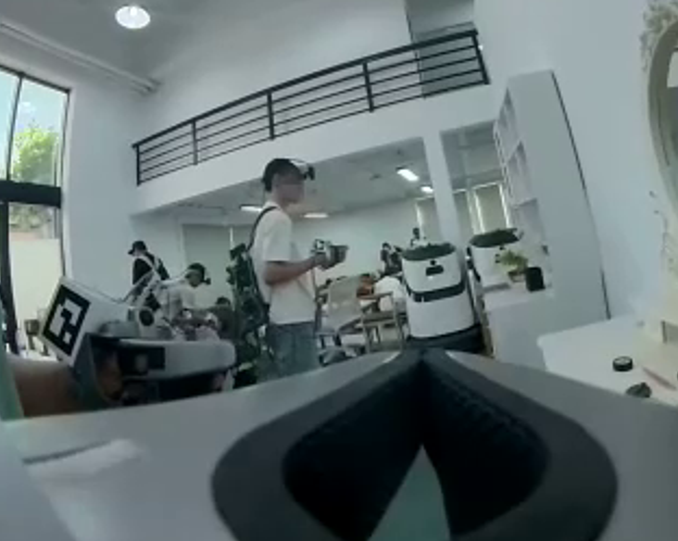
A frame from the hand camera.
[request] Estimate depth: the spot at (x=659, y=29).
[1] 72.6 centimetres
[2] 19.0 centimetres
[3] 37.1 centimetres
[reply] 3
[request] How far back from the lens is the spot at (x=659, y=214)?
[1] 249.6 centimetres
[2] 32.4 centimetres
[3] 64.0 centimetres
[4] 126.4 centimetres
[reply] 3
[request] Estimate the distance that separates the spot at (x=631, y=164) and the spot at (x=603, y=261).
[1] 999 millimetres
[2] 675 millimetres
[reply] 2
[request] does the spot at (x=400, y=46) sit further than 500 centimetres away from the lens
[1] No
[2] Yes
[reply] 1
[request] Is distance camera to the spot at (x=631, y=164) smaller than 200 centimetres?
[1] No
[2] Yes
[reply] 2
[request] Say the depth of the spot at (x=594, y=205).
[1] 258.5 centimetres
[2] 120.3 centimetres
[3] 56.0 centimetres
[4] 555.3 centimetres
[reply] 2
